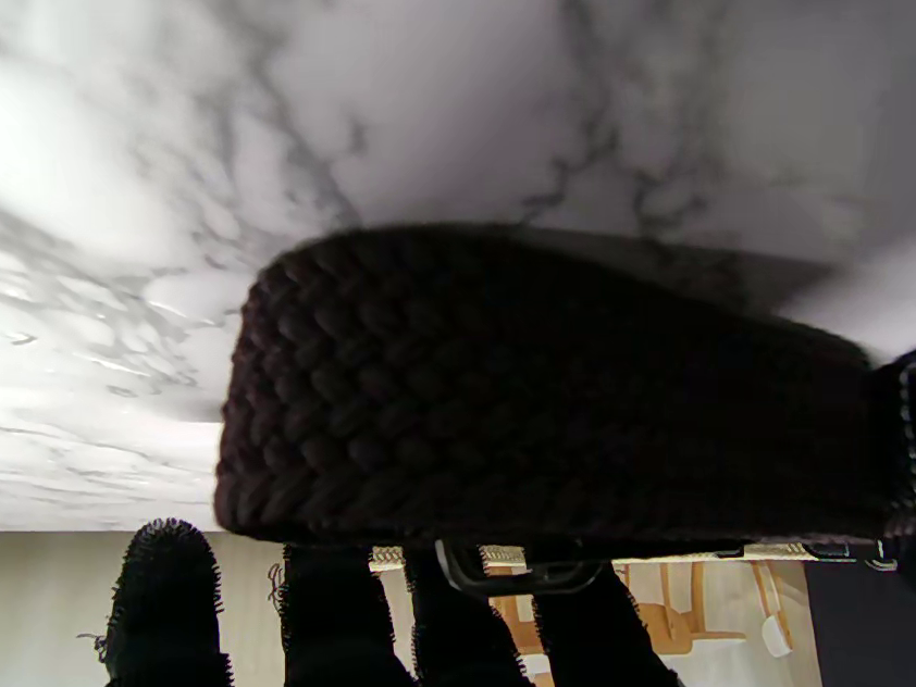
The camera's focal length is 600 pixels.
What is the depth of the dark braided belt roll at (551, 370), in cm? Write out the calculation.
Physical size: about 3.0 cm
Endpoints: (551, 253), (551, 539)
Size in pixels = 539 - 253 = 286 px
Distance from the camera = focal length * physical size / size in pixels = 600 * 3.0 / 286 = 6.3 cm
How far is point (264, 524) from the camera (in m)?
0.060
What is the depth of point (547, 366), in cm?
6.2
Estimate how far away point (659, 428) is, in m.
0.068
